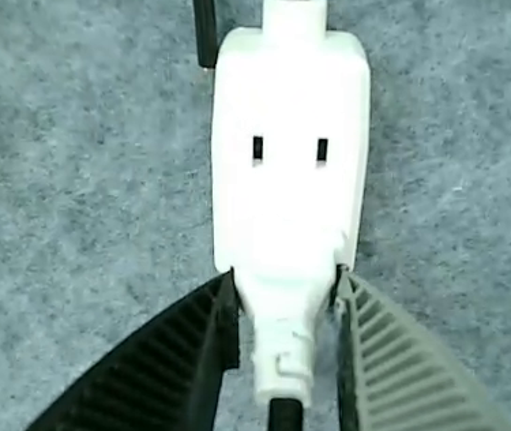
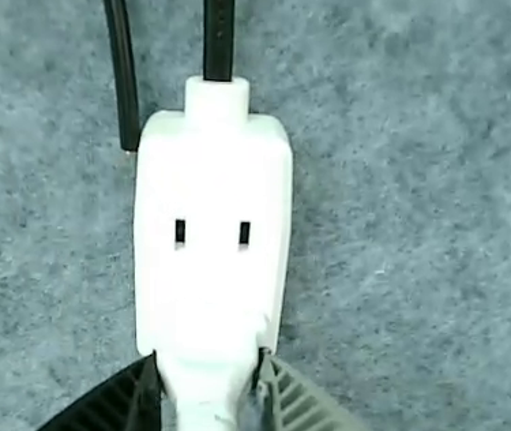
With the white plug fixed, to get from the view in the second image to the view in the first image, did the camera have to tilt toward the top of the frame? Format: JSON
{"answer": "no"}
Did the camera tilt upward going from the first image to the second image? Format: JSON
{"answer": "yes"}
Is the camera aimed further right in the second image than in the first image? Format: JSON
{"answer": "yes"}
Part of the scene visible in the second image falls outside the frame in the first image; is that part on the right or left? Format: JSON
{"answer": "right"}
